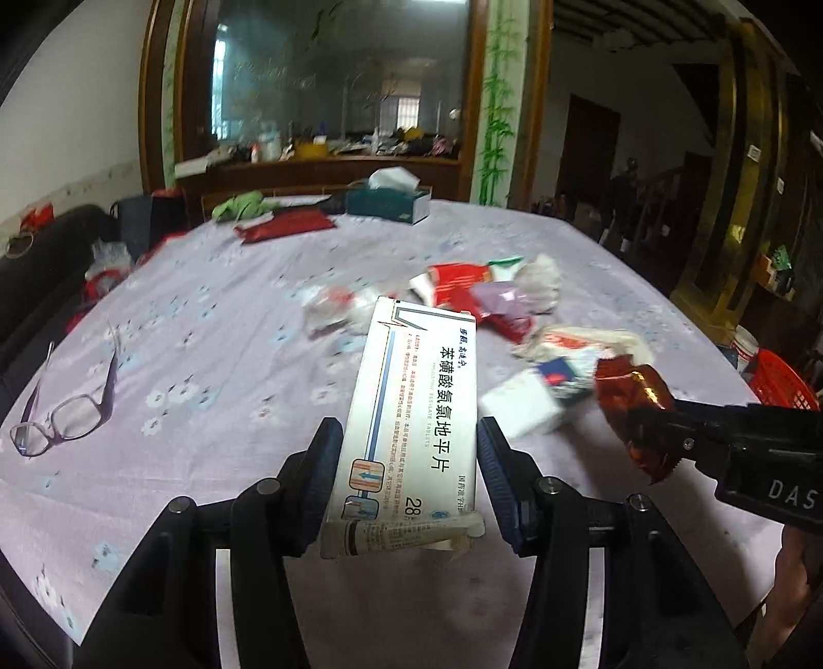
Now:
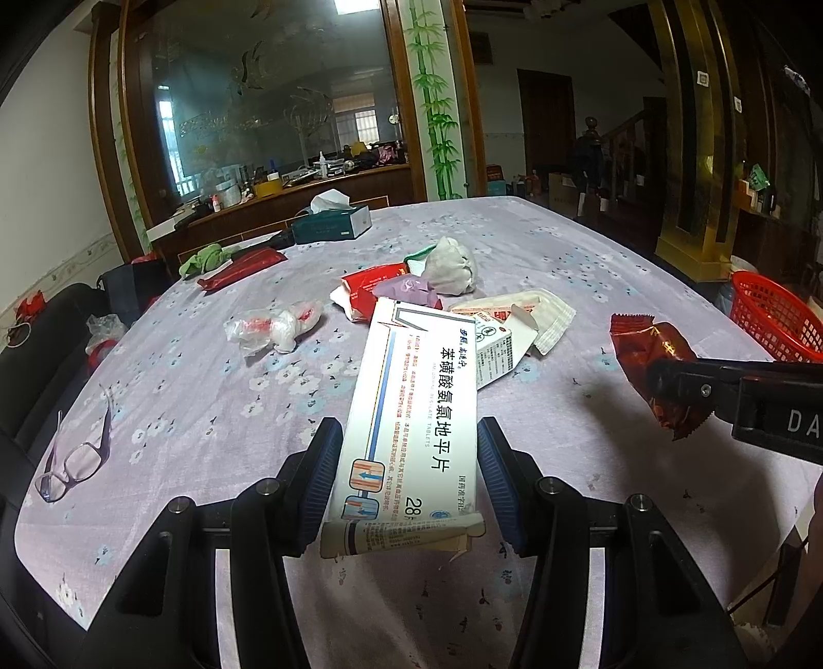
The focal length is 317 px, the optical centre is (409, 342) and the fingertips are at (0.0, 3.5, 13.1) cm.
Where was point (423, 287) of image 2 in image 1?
[524, 301]
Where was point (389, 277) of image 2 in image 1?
[477, 278]
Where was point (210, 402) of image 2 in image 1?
[262, 375]
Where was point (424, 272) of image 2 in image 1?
[513, 282]
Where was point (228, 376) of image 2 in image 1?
[283, 347]
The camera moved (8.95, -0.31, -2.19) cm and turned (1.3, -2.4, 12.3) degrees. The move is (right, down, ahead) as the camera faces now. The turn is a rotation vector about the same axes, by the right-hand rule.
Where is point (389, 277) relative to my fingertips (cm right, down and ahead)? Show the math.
Match in image 1: (477, 278)
Lens distortion: small
Without the rotation = (477, 278) rotated by (-1.3, 2.4, -12.3) degrees = (476, 270)
Disparity in x = 476 - 389 = 87 px
Pixels from centre = 476 - 409 = 67 px
Depth = (focal length * move right - pixels from centre * move ahead) / disparity = (317 * 8.95 - 67 * (-2.19)) / 87 = (2837.15 - (-146.73)) / 87 = 2983.88 / 87 = 34.3 cm
Right of the camera = (x - centre x) * depth / focal length = (389 - 409) * 34.3 / 317 = -2.2 cm
Down from the camera = (y - centre y) * depth / focal length = (277 - 342) * 34.3 / 317 = -7.0 cm
Offset = (right, down, depth) - fingertips = (-2.2, -7.0, 34.3) - (0.0, 3.5, 13.1) = (-2.2, -10.5, 21.2) cm
Between the fingers? no
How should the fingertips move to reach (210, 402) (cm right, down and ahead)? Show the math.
Match in image 1: (262, 375)
Lens distortion: too large to triangulate
Depth by eye ~ 24.5 cm
Right of the camera ~ -18.3 cm
Down from the camera ~ 5.5 cm
Offset = (right, down, depth) - fingertips = (-18.3, 5.5, 24.5) - (0.0, 3.5, 13.1) = (-18.3, 2.0, 11.4) cm
Between the fingers? no
